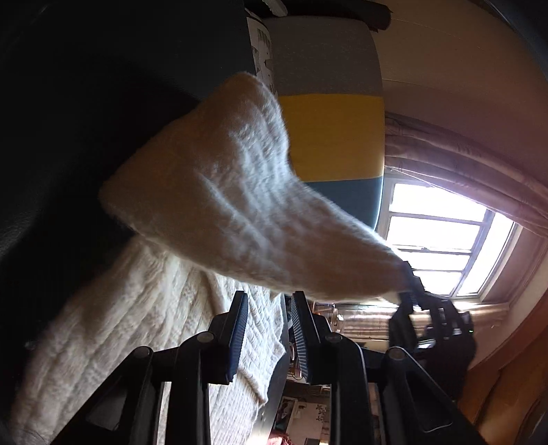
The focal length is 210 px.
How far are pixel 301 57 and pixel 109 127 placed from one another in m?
0.819

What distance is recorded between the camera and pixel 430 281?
1.475 m

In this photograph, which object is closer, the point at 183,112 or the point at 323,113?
the point at 183,112

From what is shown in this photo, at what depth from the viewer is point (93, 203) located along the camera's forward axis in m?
0.091

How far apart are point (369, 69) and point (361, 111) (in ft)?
0.678

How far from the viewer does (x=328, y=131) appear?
79.5cm

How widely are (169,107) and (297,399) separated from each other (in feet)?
10.350

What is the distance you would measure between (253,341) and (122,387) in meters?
0.272

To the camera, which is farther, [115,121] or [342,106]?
[342,106]

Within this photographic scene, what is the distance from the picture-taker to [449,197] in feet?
3.667

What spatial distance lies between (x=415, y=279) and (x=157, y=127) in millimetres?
288

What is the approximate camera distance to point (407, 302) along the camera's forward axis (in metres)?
0.196

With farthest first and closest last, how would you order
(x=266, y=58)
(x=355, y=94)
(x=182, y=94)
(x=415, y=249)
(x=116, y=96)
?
(x=415, y=249)
(x=355, y=94)
(x=266, y=58)
(x=182, y=94)
(x=116, y=96)

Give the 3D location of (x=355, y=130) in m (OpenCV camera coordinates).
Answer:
(0.338, -0.389, 0.787)

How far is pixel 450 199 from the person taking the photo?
1.120 meters

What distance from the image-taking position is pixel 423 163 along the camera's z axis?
85.8 centimetres

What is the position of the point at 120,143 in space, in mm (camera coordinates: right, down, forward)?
(-99, -54, 105)

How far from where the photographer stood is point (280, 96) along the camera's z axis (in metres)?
0.725

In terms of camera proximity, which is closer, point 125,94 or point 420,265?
point 125,94

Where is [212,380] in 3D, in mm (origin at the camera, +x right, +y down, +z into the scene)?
(-22, 57, 59)

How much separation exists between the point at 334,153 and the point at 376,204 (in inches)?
14.07

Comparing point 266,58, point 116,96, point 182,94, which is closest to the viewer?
point 116,96

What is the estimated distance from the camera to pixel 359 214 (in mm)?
1005
